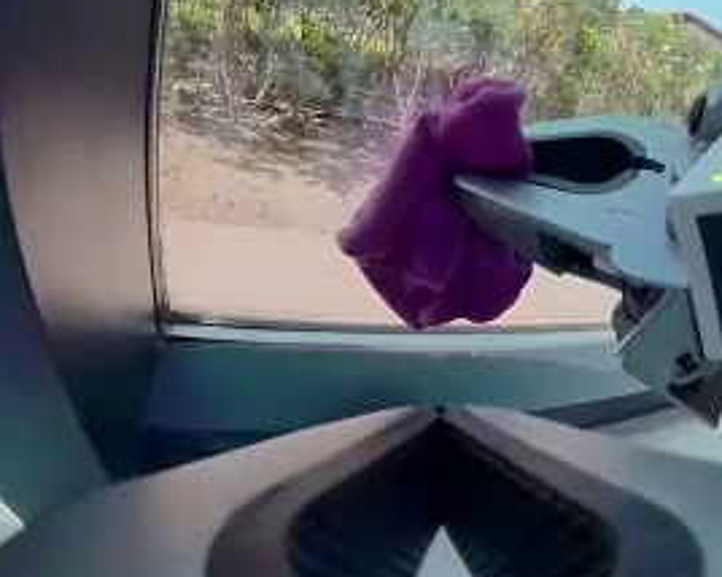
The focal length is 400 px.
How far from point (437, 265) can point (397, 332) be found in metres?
0.12

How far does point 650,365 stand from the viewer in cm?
13.7

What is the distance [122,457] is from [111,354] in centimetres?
5.5

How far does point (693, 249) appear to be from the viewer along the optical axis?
89 millimetres

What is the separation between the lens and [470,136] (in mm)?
166

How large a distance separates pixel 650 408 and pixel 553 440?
361 millimetres

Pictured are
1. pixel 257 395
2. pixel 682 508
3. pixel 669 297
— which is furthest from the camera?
pixel 257 395

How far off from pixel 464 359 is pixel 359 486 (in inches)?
9.51

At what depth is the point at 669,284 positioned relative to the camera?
0.11m

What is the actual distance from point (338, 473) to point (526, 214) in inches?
4.79

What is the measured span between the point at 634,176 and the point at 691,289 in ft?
0.20

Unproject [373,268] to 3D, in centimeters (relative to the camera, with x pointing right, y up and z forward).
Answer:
(0.6, 1.1, 22.5)

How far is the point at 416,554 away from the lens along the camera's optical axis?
10.9 cm

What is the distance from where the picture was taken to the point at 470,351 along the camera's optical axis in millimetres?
319

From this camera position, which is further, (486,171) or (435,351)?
(435,351)

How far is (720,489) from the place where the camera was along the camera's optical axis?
5.5 cm

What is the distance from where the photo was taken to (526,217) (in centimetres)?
15.5

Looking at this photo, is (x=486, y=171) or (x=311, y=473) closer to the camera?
(x=311, y=473)

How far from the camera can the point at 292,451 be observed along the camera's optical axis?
0.09 meters

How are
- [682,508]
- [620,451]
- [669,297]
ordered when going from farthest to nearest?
[669,297], [620,451], [682,508]

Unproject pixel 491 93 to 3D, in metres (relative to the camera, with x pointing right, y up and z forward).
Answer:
(0.055, 0.083, 0.153)

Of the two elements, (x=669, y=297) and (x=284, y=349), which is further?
(x=284, y=349)

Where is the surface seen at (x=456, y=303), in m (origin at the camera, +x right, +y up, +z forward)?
(0.054, -0.009, 0.230)
